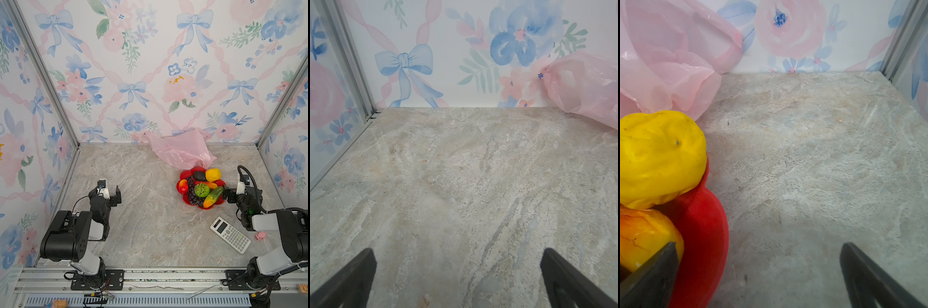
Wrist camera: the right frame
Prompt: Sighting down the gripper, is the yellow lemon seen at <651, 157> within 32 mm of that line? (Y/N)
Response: N

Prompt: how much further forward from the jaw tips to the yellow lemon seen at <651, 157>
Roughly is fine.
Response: 0.04 m

